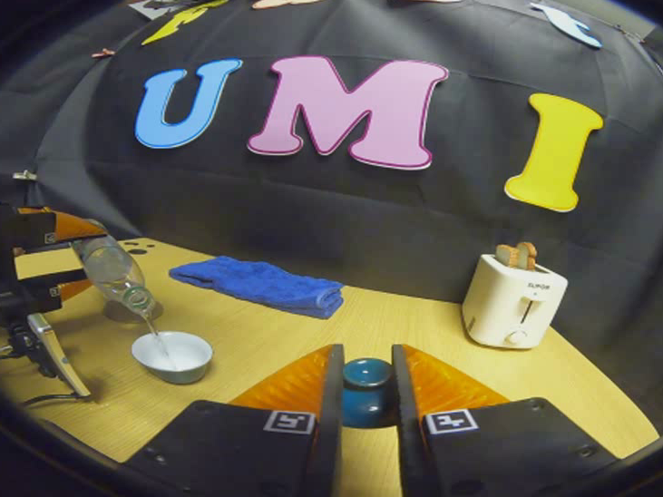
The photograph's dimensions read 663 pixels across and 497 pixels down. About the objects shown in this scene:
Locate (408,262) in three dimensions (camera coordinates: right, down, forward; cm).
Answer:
(16.2, 3.3, 56.5)

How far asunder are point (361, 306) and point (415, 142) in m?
0.37

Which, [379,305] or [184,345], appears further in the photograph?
[379,305]

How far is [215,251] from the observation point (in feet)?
2.25

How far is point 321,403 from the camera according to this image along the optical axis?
0.269 ft

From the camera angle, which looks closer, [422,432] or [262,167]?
[422,432]

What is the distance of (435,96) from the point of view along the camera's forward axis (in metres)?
0.43

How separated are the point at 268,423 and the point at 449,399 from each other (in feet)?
0.21

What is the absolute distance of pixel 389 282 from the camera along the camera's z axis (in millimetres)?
592

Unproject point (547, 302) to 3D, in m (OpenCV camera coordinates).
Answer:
(0.331, 0.094, 0.317)

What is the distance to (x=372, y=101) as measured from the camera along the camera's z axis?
468 mm

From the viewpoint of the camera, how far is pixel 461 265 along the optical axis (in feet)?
1.76

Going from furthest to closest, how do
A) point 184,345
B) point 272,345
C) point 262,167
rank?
point 262,167 → point 272,345 → point 184,345

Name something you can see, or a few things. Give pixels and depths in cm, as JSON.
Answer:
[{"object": "lid", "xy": [366, 383], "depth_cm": 11.0}]

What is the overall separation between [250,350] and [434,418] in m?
0.30

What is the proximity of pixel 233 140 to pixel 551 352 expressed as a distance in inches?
32.99

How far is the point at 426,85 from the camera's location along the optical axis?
1.404 ft

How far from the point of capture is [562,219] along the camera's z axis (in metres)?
0.43
